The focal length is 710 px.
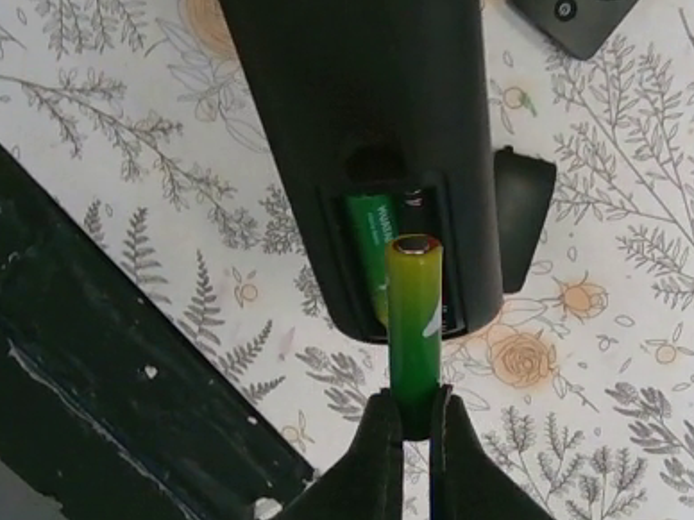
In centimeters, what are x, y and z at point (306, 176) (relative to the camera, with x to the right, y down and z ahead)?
(-0.8, -1.7, 14.7)

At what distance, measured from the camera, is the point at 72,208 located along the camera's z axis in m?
0.316

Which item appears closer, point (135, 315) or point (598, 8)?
point (598, 8)

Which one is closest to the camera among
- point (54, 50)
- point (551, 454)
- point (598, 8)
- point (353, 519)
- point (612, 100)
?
point (353, 519)

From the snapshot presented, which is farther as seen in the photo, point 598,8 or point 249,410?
point 249,410

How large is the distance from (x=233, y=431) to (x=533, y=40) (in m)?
0.222

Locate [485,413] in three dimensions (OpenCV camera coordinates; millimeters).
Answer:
(64, 72, 319)

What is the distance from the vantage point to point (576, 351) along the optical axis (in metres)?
0.303

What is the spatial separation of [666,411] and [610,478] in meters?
0.043

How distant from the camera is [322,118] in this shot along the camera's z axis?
0.137 meters

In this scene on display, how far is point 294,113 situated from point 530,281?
0.186 m

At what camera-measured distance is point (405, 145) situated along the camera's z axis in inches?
5.43

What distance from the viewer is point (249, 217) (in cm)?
30.6

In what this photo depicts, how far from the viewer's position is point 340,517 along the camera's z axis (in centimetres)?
8.0

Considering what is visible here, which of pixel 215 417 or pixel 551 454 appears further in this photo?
pixel 215 417

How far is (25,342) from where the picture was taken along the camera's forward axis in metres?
0.341

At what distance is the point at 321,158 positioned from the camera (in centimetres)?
14.3

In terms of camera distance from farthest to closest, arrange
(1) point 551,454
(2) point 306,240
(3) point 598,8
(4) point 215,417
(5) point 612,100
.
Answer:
1. (4) point 215,417
2. (1) point 551,454
3. (5) point 612,100
4. (3) point 598,8
5. (2) point 306,240

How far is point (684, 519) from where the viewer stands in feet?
1.054

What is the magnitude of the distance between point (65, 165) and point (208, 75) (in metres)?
0.074

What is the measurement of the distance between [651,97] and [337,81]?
7.29 inches

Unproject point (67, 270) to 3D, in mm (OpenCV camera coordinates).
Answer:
(-124, 5, 328)

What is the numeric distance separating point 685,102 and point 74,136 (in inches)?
9.71
